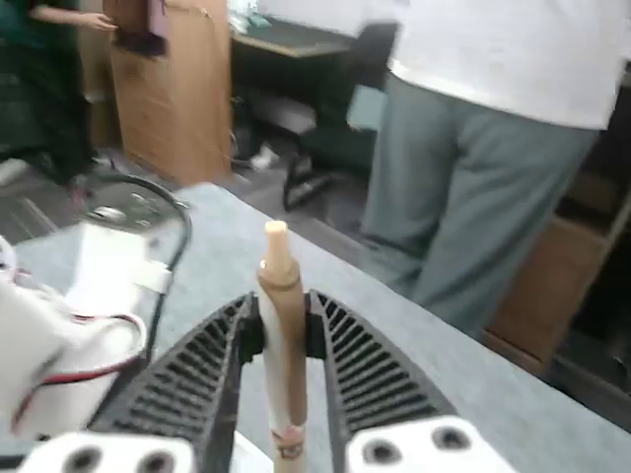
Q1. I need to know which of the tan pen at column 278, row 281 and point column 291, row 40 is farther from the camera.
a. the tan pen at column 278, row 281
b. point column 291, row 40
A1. b

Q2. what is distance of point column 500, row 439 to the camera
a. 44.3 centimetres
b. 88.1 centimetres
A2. a

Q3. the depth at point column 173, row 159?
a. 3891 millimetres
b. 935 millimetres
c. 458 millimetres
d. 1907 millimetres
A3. d

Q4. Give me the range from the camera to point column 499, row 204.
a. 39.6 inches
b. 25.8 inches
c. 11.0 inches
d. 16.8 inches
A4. b

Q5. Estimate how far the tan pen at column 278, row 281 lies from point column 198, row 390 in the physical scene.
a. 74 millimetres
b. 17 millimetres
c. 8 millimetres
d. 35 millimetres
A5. d

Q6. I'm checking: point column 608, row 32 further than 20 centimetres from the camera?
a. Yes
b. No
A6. a

